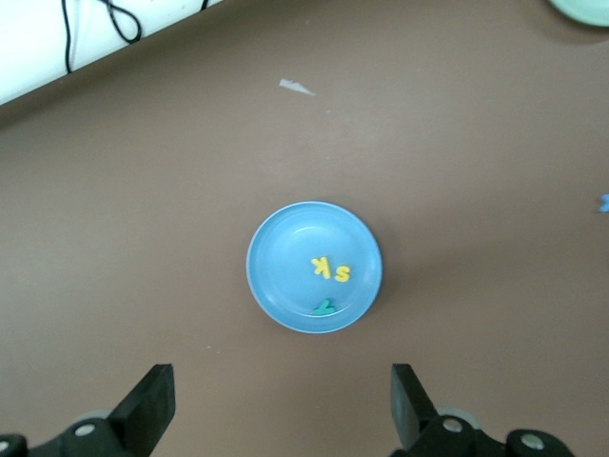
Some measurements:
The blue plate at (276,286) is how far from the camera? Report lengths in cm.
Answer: approx. 56.3 centimeters
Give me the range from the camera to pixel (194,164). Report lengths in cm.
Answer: approx. 56.3 centimeters
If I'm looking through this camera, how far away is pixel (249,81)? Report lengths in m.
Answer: approx. 0.535 meters
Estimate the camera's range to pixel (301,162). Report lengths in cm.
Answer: approx. 54.1 centimeters
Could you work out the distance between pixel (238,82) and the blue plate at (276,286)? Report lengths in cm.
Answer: approx. 30.7 centimeters
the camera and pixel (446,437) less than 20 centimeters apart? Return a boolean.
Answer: true
